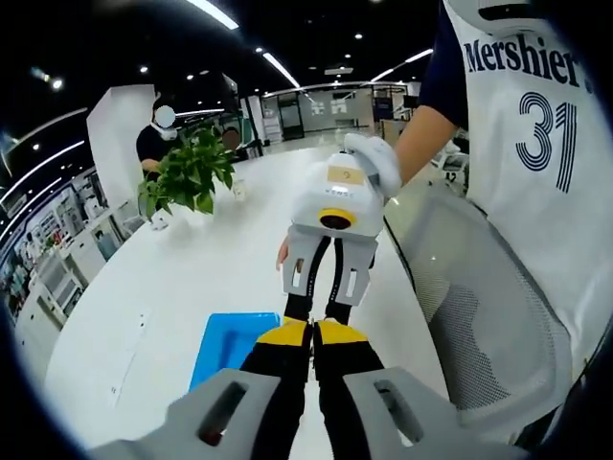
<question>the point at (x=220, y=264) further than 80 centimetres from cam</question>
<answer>No.</answer>
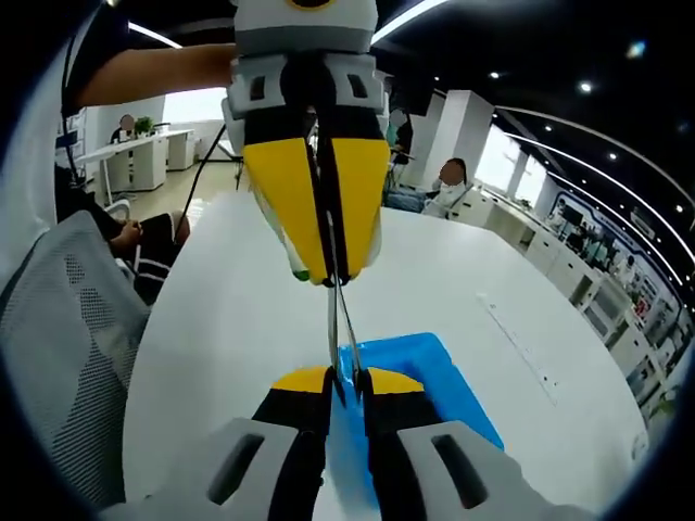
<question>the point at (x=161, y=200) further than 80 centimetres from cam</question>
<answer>Yes.</answer>
